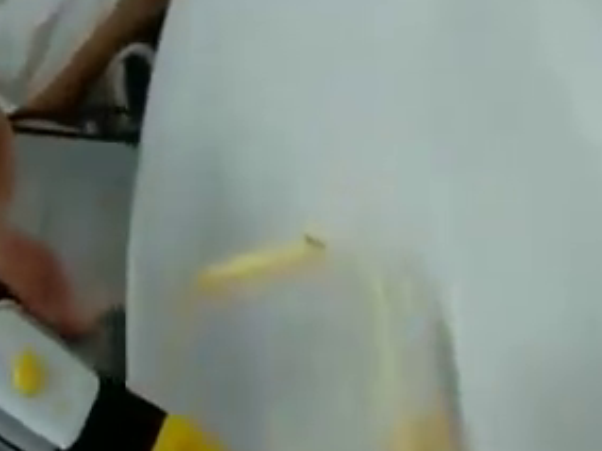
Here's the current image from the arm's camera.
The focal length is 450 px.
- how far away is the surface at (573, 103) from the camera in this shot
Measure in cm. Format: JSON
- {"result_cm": 19.3}
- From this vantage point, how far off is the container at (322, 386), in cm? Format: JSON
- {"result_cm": 21.2}
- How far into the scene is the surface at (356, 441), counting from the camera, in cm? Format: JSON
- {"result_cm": 19.2}
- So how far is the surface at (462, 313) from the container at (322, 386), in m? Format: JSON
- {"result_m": 0.078}
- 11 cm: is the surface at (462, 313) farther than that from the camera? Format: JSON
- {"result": true}
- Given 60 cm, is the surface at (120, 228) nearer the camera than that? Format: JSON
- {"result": true}
